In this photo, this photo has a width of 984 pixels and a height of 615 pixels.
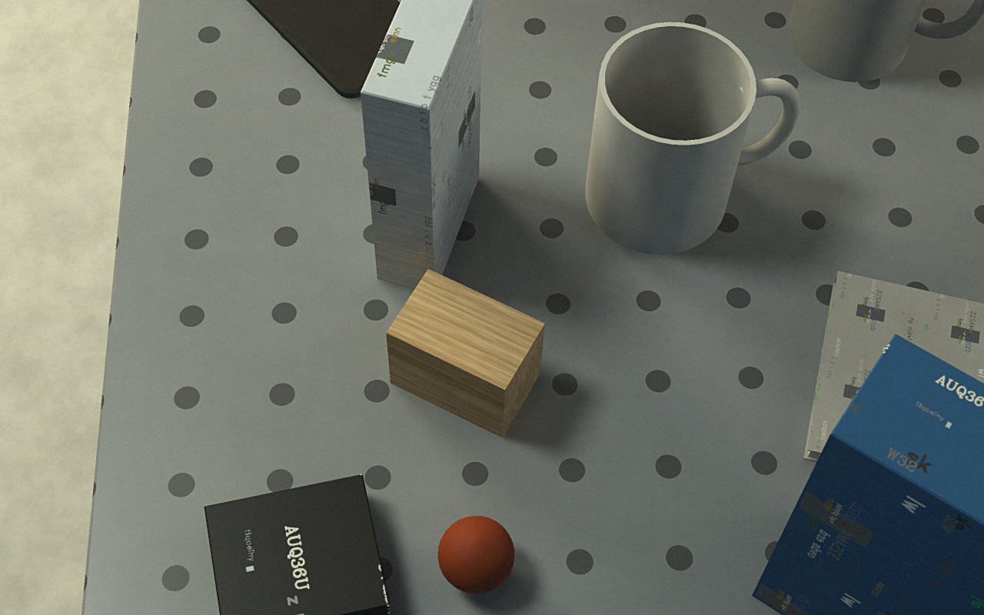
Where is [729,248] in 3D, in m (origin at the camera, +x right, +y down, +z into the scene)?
(0.142, -0.035, 0.894)

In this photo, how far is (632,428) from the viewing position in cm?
83.2

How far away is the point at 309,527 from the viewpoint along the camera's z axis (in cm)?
76.9

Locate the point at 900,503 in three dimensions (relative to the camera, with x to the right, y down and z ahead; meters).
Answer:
(0.171, 0.082, 0.623)

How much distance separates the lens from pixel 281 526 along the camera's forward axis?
0.769 m

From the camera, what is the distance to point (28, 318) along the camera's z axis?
6.248 ft

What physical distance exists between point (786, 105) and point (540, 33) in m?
0.193

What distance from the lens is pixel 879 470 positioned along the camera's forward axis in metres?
0.614

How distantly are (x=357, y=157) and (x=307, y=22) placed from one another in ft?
0.354

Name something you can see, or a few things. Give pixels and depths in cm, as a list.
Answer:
- box [423,134]: 74.3 cm
- mug [680,104]: 89.7 cm

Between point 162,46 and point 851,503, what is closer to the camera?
point 851,503

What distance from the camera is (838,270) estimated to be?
87.5 cm

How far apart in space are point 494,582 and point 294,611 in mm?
102

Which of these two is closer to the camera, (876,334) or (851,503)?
(851,503)

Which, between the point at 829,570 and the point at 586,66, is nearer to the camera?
the point at 829,570

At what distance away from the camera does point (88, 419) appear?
1833 millimetres

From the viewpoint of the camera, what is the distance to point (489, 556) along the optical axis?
2.468 ft

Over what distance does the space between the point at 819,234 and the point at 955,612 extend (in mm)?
297
